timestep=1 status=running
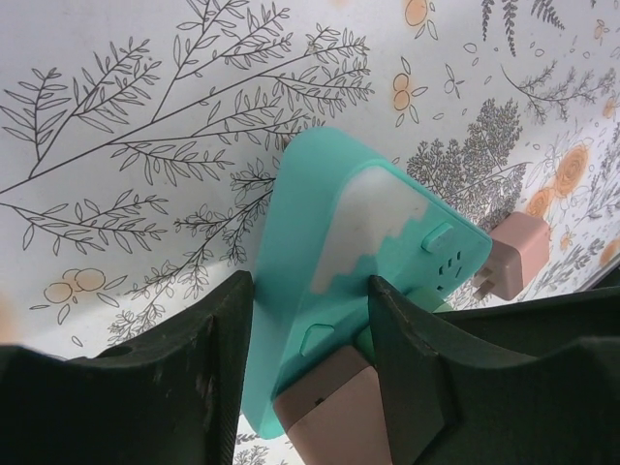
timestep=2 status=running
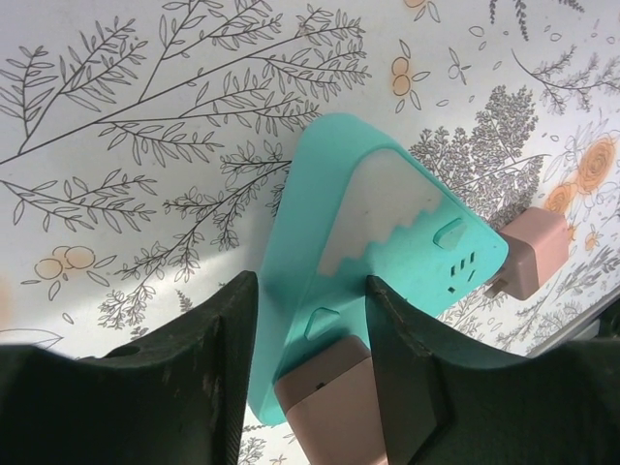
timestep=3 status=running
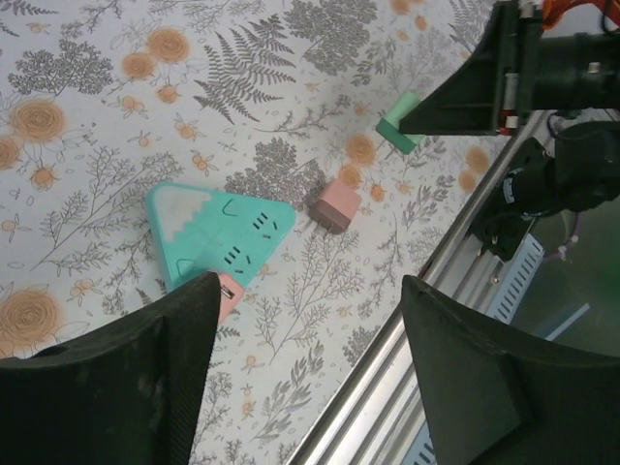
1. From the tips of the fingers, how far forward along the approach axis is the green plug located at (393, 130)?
Roughly 22 centimeters.
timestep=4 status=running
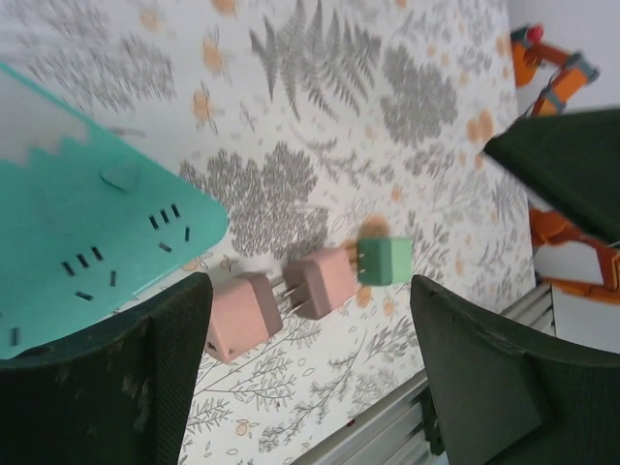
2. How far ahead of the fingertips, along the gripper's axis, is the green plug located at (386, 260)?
Roughly 11 centimeters.
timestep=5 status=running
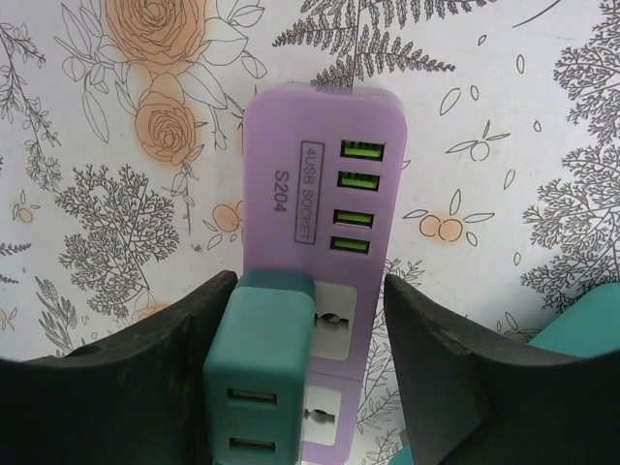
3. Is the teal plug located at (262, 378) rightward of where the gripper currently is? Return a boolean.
False
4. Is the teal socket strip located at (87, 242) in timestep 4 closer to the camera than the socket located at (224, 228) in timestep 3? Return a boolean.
True
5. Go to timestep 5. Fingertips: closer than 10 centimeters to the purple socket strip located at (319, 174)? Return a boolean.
True
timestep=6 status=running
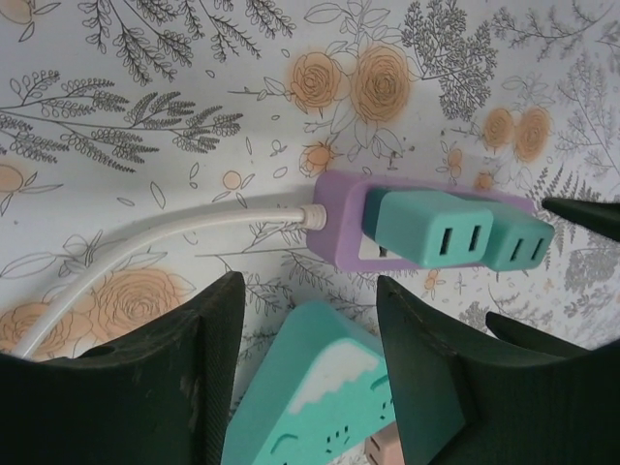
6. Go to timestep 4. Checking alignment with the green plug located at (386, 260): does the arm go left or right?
Right.
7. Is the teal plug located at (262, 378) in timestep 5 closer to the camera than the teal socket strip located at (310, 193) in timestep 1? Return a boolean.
True
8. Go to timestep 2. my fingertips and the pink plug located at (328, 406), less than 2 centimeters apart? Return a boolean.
False
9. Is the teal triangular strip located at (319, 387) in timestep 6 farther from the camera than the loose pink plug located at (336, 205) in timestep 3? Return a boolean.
False
